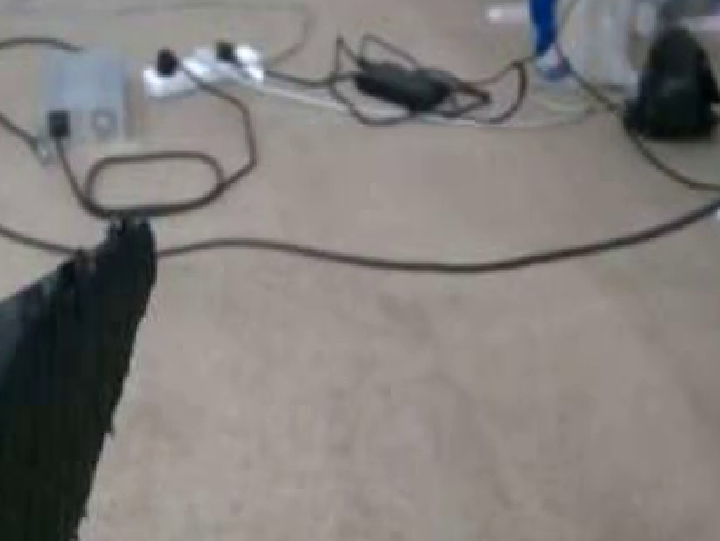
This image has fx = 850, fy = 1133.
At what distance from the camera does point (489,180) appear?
125.8cm

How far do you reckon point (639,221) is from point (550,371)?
36.6cm

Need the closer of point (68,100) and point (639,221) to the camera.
Point (639,221)

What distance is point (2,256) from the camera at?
106.7cm

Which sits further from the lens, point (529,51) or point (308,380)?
Point (529,51)

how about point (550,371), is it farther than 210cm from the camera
No

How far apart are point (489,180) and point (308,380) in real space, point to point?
49.4cm

